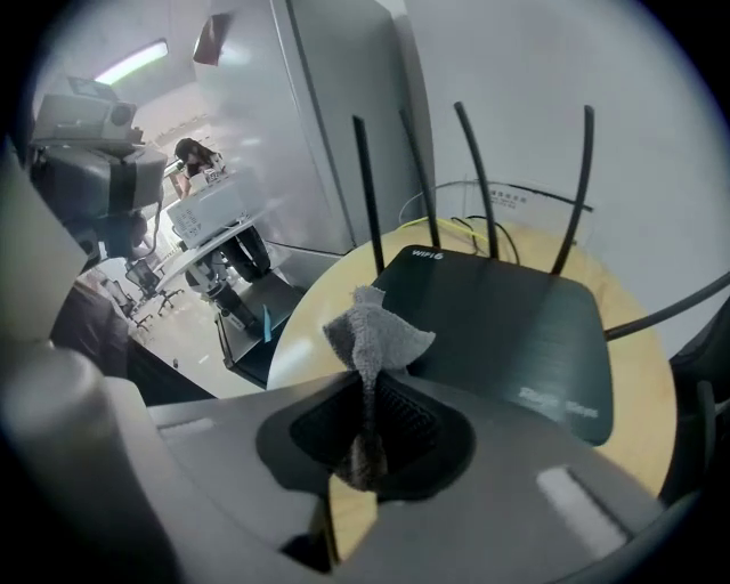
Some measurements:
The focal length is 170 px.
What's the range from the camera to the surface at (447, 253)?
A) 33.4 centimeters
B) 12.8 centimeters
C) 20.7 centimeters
C
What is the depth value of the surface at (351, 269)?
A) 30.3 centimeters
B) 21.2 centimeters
A
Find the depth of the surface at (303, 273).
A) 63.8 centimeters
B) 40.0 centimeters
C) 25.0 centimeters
A
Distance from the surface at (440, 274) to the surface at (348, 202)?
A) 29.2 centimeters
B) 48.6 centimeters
A
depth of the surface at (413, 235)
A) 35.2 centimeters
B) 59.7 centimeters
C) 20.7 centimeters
A
